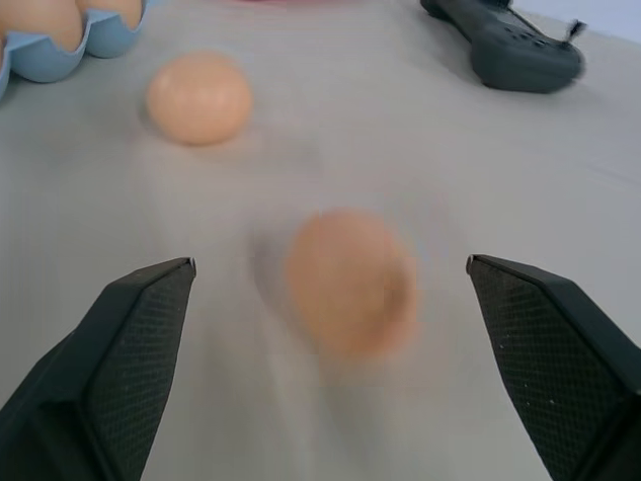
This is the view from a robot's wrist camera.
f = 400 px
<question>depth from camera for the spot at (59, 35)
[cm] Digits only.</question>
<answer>20.1</answer>
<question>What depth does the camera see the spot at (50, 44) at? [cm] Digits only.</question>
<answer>20.0</answer>
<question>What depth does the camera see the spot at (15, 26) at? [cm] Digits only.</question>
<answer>19.3</answer>
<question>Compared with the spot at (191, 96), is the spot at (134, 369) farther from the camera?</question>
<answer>no</answer>
